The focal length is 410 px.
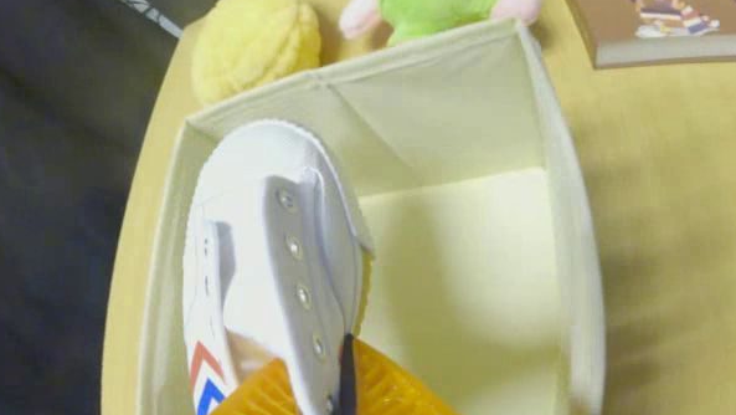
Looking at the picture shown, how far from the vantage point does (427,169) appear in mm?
291

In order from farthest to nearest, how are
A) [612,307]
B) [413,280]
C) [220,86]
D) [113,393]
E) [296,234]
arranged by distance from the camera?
[113,393]
[220,86]
[413,280]
[612,307]
[296,234]

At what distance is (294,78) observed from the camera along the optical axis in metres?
0.192

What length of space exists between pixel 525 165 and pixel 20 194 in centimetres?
67.0

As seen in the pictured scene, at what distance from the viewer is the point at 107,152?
1.983ft

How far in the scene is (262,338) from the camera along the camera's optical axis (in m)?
0.117

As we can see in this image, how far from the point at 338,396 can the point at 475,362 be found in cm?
19.2

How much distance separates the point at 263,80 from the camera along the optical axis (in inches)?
14.75

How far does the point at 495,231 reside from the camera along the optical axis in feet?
0.956

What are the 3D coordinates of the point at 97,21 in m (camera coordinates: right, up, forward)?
(-0.507, 0.404, 0.571)

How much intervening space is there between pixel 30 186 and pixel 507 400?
2.261 feet

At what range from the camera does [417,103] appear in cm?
21.0

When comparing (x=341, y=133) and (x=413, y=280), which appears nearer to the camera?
(x=341, y=133)

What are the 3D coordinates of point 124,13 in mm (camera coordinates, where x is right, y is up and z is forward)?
(-482, 448, 623)

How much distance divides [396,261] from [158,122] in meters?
0.478

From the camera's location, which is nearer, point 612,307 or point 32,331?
point 612,307

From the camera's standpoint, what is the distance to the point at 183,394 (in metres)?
0.188

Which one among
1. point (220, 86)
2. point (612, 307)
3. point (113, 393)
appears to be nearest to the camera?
point (612, 307)

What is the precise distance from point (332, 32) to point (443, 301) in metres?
0.364

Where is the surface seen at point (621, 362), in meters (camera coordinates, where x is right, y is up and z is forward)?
(0.178, -0.123, 0.223)

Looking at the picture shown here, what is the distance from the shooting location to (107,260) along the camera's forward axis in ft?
1.930

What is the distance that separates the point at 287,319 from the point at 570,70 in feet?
1.050

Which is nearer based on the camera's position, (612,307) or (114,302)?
(612,307)
